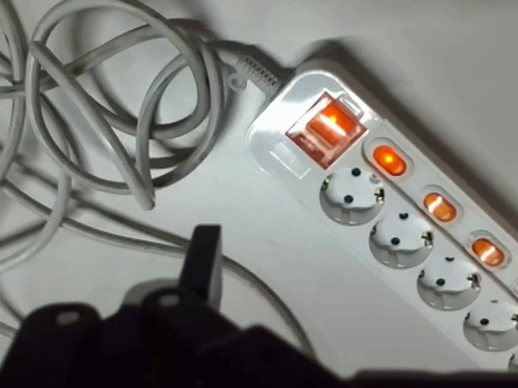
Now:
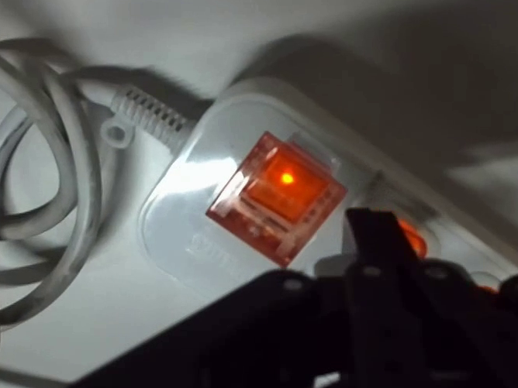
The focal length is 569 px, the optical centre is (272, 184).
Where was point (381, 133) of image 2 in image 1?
[388, 98]
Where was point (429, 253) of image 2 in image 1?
[406, 172]
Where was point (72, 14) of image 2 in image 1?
[215, 8]
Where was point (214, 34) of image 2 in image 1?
[297, 29]
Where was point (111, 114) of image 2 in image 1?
[234, 70]
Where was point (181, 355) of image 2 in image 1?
on the gripper
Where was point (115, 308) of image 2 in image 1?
[213, 188]
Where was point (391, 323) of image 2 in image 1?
on the gripper
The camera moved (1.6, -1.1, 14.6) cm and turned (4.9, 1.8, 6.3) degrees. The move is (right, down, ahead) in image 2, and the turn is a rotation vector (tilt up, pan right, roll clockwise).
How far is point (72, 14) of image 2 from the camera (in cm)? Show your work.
In image 1: (215, 8)
Lens distortion: small
Corrected for the turn = (215, 8) rotated by (-4.9, -1.8, -6.3) degrees = (182, 67)
Shift in x = 182 - 72 = 110 px
Pixels from centre = 182 - 272 = -90 px
Depth = (focal length · move right - pixels from centre · move ahead) / shift = (569 · 1.6 - (-90) · 14.6) / 110 = (910.4 - (-1314)) / 110 = 2224.4 / 110 = 20.2 cm
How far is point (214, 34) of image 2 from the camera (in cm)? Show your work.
In image 1: (297, 29)
Lens distortion: small
Corrected for the turn = (297, 29) rotated by (-4.9, -1.8, -6.3) degrees = (265, 79)
Shift in x = 265 - 214 = 51 px
Pixels from centre = 265 - 272 = -7 px
Depth = (focal length · move right - pixels from centre · move ahead) / shift = (569 · 1.6 - (-7) · 14.6) / 51 = (910.4 - (-102.2)) / 51 = 1012.6 / 51 = 19.9 cm
